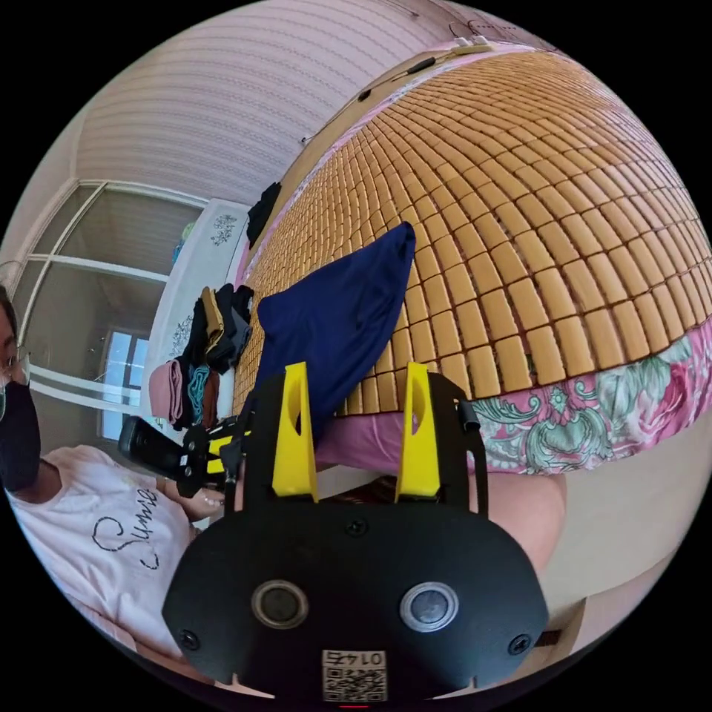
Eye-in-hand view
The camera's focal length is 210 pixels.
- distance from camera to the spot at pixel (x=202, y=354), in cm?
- Approx. 75.1 centimeters.
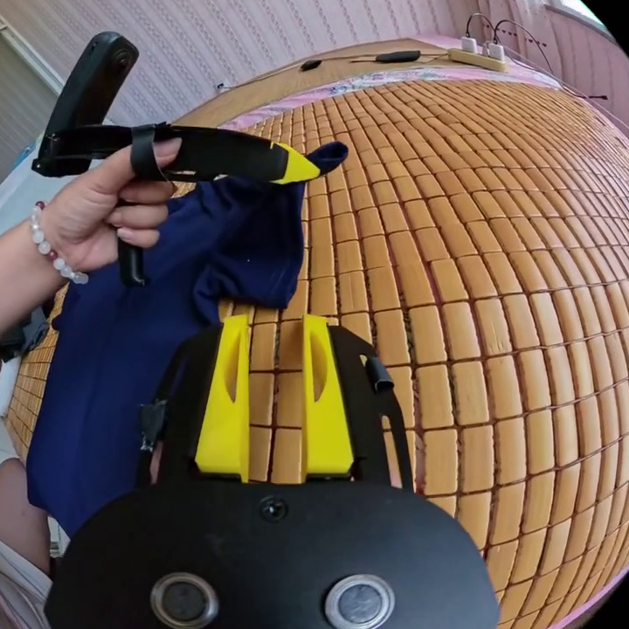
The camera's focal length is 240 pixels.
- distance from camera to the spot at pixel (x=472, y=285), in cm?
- Approx. 17.3 centimeters.
